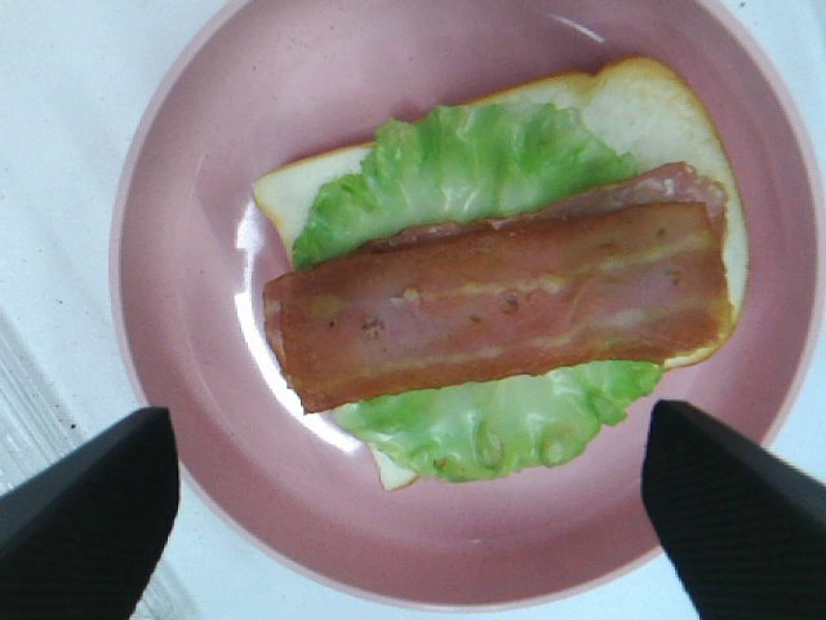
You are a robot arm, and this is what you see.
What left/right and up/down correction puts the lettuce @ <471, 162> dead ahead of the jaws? Right: 19 mm; up: 40 mm.
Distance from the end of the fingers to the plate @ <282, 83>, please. Around 128 mm.
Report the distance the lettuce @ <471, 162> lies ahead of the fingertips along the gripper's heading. Around 80 mm.
